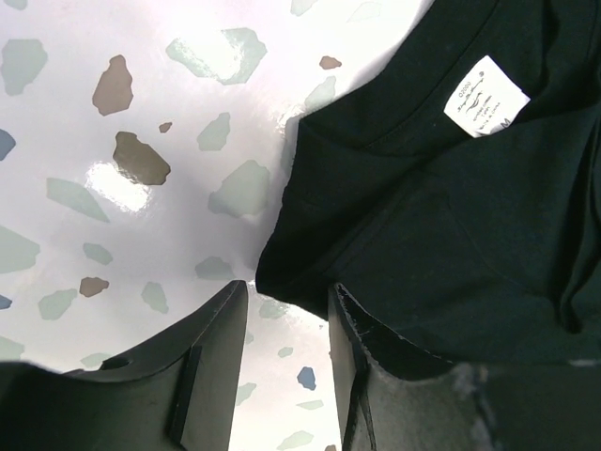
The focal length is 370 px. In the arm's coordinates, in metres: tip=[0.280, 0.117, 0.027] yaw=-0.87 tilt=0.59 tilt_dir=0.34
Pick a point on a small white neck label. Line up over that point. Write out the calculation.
Small white neck label: at (486, 101)
Where the gripper would land: (279, 273)
Error right in the image ~ 0.092 m
Error up in the image ~ 0.075 m
Image right, in the arm's axes = (cos(yaw), sin(yaw)) = (cos(-0.87), sin(-0.87)) = (0.645, -0.764)
Image up, in the arm's axes = (-sin(yaw), cos(yaw)) = (0.764, 0.645)
Move = error right * image right + error up * image up = 0.092 * (0.645, -0.764) + 0.075 * (0.764, 0.645) = (0.117, -0.022) m
New position = tip + move = (0.280, 0.117) + (0.117, -0.022) = (0.397, 0.095) m
Length of the move = sqrt(0.117**2 + (-0.022)**2) = 0.119 m
Lined up before the move (within 0.02 m)? 0.119 >= 0.02, so no
